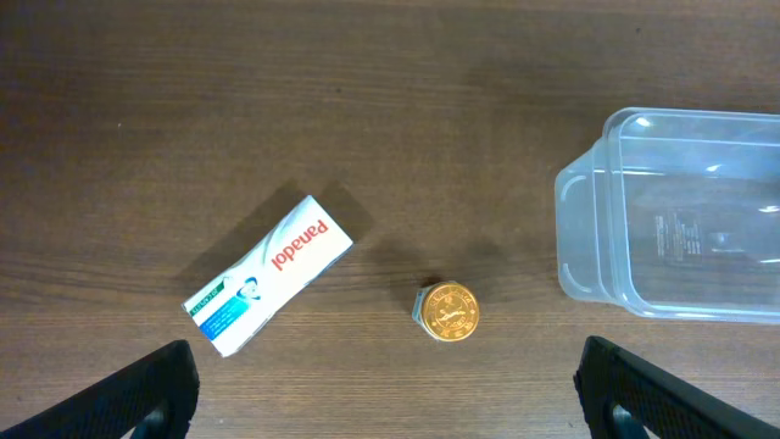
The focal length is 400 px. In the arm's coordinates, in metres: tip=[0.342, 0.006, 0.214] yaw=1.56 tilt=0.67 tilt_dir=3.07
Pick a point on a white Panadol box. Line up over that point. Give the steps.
White Panadol box: at (239, 299)
Spot straight below the gripper: (374, 322)
Gap right in the image ≈ -0.096 m
Gap up in the image ≈ 0.016 m
Image right, in the arm's axes = (cos(yaw), sin(yaw)) = (cos(1.56), sin(1.56)) = (0.011, 1.000)
Image up, in the arm's axes = (-sin(yaw), cos(yaw)) = (-1.000, 0.011)
Move = gap right * image right + gap up * image up = -0.096 * (0.011, 1.000) + 0.016 * (-1.000, 0.011) = (-0.017, -0.096) m
Goal = tip + move = (0.342, 0.006) + (-0.017, -0.096) = (0.325, -0.090) m
Distance to move = sqrt((-0.017)^2 + (-0.096)^2) = 0.097 m
Already lined up (within 0.02 m)? 0.097 >= 0.02, so no
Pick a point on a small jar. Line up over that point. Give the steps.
Small jar: at (445, 312)
Spot straight below the gripper: (374, 322)
Gap right in the image ≈ 0.047 m
Gap up in the image ≈ 0.010 m
Image right, in the arm's axes = (cos(yaw), sin(yaw)) = (cos(1.56), sin(1.56)) = (0.011, 1.000)
Image up, in the arm's axes = (-sin(yaw), cos(yaw)) = (-1.000, 0.011)
Move = gap right * image right + gap up * image up = 0.047 * (0.011, 1.000) + 0.010 * (-1.000, 0.011) = (-0.009, 0.047) m
Goal = tip + move = (0.342, 0.006) + (-0.009, 0.047) = (0.333, 0.053) m
Distance to move = sqrt((-0.009)^2 + 0.047^2) = 0.048 m
Already lined up (within 0.02 m)? 0.048 >= 0.02, so no
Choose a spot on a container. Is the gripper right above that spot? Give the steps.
Container: at (667, 195)
Spot straight below the gripper: (374, 322)
Gap right in the image ≈ 0.257 m
Gap up in the image ≈ 0.112 m
Image right, in the arm's axes = (cos(yaw), sin(yaw)) = (cos(1.56), sin(1.56)) = (0.011, 1.000)
Image up, in the arm's axes = (-sin(yaw), cos(yaw)) = (-1.000, 0.011)
Move = gap right * image right + gap up * image up = 0.257 * (0.011, 1.000) + 0.112 * (-1.000, 0.011) = (-0.109, 0.258) m
Goal = tip + move = (0.342, 0.006) + (-0.109, 0.258) = (0.233, 0.264) m
Distance to move = sqrt((-0.109)^2 + 0.258^2) = 0.280 m
Lined up (within 0.02 m)? 0.280 >= 0.02, so no
